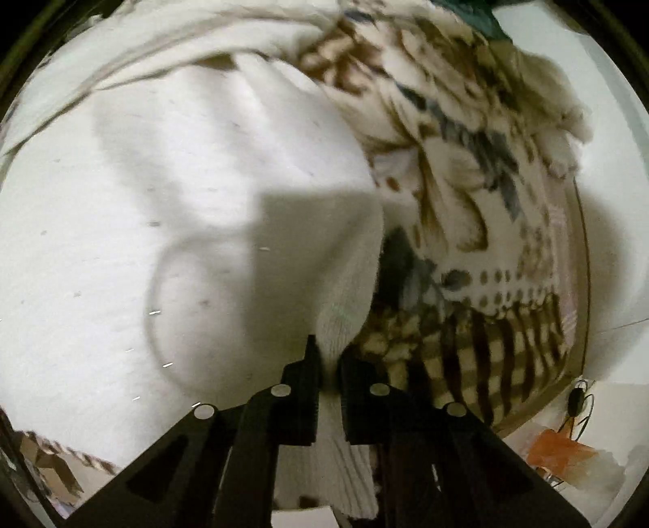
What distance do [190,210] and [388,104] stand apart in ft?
0.497

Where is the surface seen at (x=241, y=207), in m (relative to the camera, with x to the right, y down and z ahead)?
(-0.048, -0.040, 0.132)

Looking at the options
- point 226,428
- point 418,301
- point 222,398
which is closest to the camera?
point 226,428

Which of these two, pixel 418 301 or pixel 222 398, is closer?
pixel 222 398

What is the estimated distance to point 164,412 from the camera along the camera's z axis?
0.120 metres

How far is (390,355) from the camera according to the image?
5.58 inches

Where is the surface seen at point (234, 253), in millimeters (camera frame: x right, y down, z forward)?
(-50, -14, 131)

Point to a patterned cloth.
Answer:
(466,227)

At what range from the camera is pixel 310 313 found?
131 mm

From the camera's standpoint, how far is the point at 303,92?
0.129 metres

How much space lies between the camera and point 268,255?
0.134 m

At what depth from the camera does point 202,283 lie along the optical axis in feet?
0.418

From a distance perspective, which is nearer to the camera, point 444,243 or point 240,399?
point 240,399

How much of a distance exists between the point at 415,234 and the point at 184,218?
14.3cm

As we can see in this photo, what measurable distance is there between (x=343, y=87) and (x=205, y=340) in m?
0.187

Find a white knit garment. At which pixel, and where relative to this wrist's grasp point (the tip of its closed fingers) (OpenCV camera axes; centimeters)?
(194,227), offset (-7.5, -6.4, -0.3)

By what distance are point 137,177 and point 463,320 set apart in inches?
9.66

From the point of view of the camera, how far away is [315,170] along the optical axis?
0.447 ft

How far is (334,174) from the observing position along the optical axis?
0.139 m
